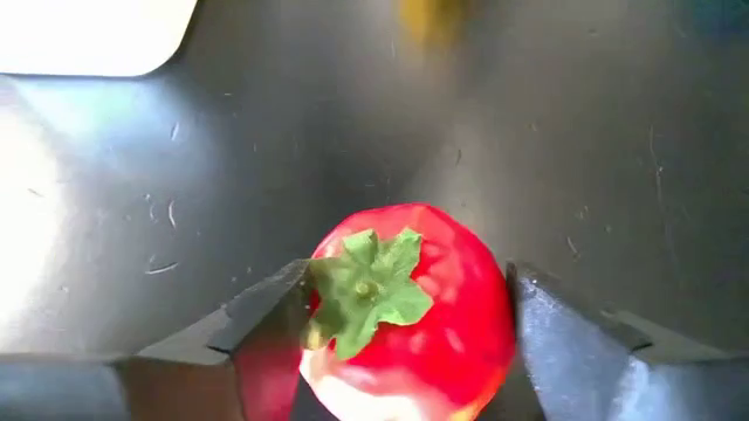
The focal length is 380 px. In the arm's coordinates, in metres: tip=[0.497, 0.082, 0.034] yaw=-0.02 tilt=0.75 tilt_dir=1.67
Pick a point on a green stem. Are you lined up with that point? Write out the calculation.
Green stem: pixel (365, 290)
Spot straight below the gripper: (411, 279)
Error right in the image ≈ -0.010 m
Error up in the image ≈ -0.008 m
Image right, in the arm's axes = (cos(yaw), sin(yaw)) = (cos(-0.02), sin(-0.02)) = (1.000, -0.020)
Image up, in the arm's axes = (-sin(yaw), cos(yaw)) = (0.020, 1.000)
Move = error right × image right + error up × image up = -0.010 × (1.000, -0.020) + (-0.008) × (0.020, 1.000) = (-0.010, -0.008) m
New position = tip + move = (0.497, 0.082) + (-0.010, -0.008) = (0.487, 0.074) m
Length of the move = √((-0.010)² + (-0.008)²) = 0.013 m
Lined up (within 0.02 m)? 0.013 < 0.02, so yes
